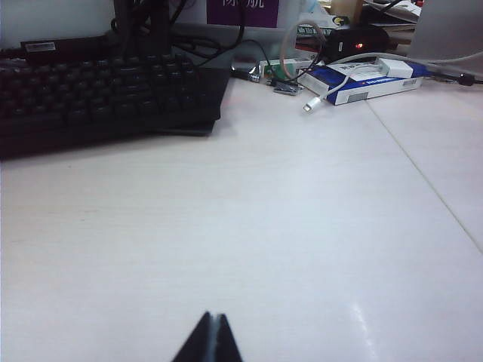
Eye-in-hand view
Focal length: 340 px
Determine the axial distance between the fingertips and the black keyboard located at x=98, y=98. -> 310 mm
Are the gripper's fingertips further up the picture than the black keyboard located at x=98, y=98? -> no
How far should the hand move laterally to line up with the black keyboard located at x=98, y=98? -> 158 mm to the left
